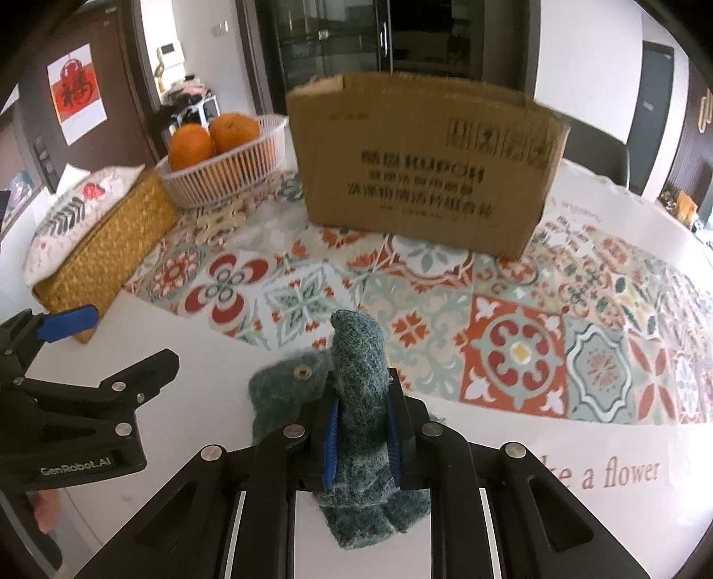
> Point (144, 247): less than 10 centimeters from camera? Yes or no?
no
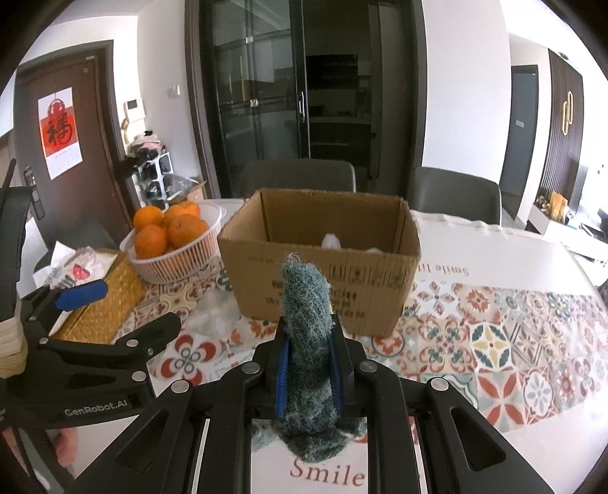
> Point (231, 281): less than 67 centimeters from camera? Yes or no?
yes
